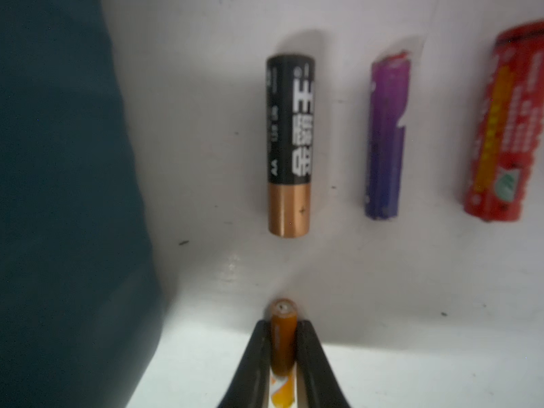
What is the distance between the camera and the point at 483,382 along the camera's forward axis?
94 mm

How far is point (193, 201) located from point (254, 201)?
22mm

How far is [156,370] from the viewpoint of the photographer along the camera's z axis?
0.109 m

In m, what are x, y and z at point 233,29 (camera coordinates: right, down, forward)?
(-0.011, -0.047, 0.066)

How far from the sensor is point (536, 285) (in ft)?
0.262

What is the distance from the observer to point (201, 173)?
8.0 centimetres

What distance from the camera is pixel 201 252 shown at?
89mm

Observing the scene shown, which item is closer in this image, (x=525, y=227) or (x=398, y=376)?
(x=525, y=227)

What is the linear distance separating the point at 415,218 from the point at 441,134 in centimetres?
2.6

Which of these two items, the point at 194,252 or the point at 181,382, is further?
the point at 181,382

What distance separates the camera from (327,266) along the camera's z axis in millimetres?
86

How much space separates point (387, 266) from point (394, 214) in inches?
0.93

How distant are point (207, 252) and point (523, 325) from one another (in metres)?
0.123

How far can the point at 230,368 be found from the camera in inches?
4.10

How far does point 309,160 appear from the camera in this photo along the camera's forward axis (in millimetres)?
66

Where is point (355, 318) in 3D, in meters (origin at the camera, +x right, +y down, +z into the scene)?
(0.034, 0.043, 0.091)

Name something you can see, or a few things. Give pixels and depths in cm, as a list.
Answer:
- orange battery [282, 339]: 8.5 cm

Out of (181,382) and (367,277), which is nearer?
(367,277)
